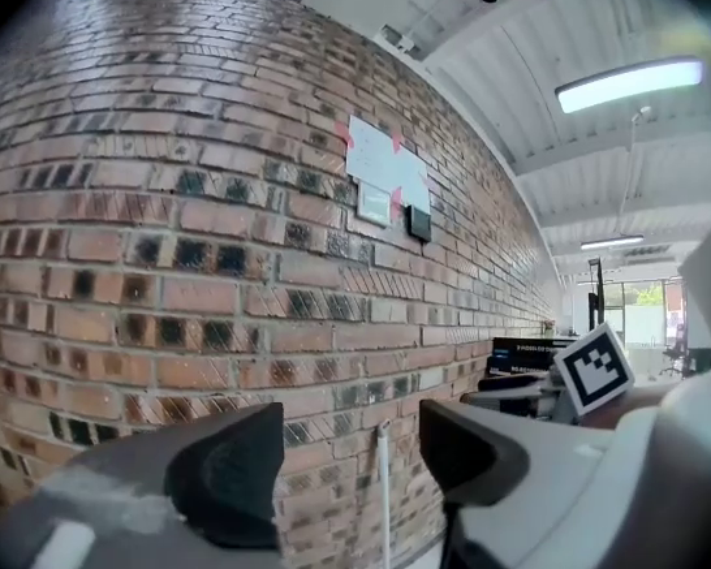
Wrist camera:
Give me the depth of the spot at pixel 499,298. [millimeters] Depth: 848 millimeters.
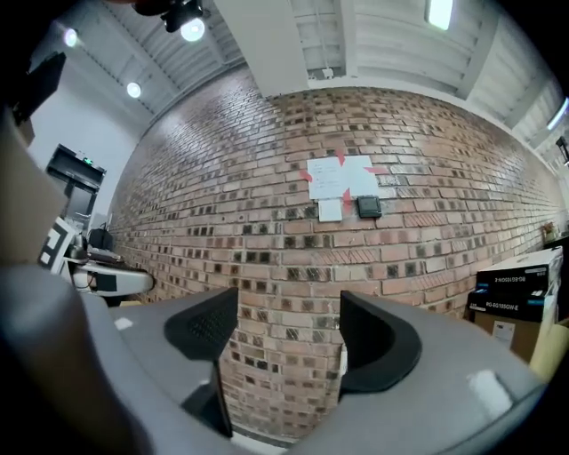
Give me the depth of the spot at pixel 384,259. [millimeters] Depth: 417 millimeters.
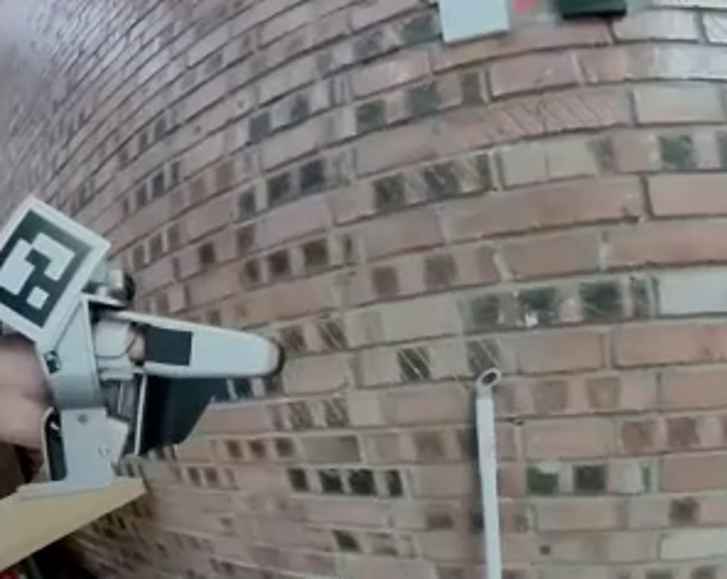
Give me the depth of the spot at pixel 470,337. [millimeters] Depth: 472 millimeters.
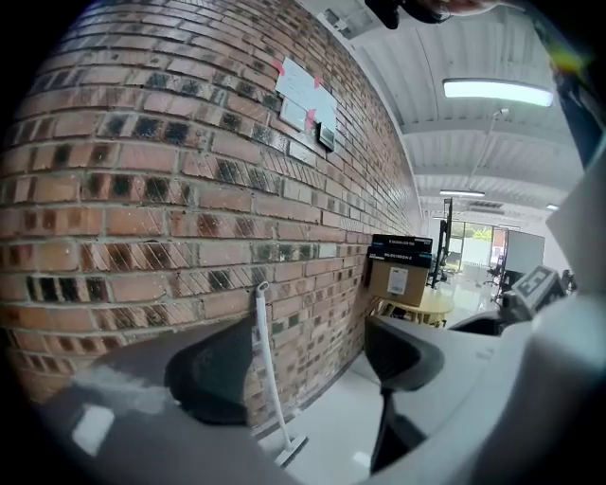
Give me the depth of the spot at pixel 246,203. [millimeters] Depth: 307 millimeters.
